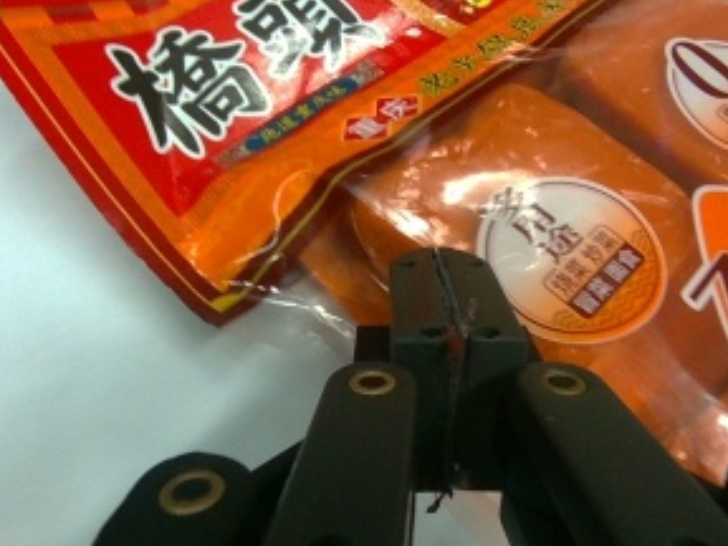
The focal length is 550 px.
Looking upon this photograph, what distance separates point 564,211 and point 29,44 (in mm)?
114

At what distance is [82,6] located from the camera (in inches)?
4.97

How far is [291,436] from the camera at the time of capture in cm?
10.9

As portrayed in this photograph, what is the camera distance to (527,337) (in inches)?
2.94

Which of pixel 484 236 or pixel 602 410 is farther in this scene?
pixel 484 236

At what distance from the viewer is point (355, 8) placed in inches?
5.19

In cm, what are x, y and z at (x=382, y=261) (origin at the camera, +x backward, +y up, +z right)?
(-10.0, 0.2, 0.4)

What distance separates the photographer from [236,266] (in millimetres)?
95

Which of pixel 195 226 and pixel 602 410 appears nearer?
pixel 602 410

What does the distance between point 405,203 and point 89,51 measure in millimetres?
80

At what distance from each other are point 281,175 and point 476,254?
0.038 metres

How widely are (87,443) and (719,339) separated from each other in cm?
11.3

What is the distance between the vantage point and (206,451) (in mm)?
107

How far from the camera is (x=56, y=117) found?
4.48 inches

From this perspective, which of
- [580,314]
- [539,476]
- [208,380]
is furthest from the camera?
[208,380]

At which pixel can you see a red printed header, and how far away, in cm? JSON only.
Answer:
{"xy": [231, 89], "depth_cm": 12.9}

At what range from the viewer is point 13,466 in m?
0.104

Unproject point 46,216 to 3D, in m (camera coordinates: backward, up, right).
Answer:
(-0.129, 0.013, -0.073)
